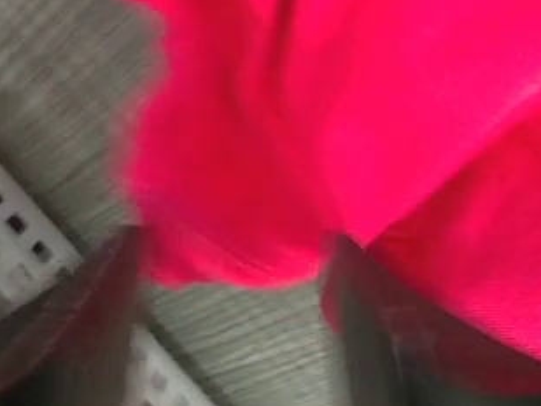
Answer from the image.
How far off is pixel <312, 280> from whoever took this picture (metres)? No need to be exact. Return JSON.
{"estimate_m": 0.21}
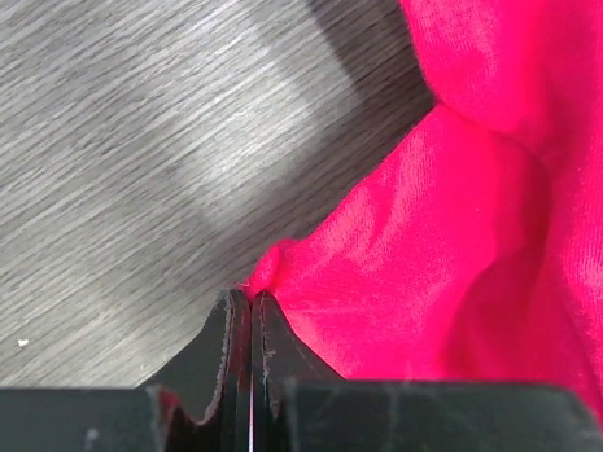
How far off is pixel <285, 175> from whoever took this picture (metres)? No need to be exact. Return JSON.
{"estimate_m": 0.16}
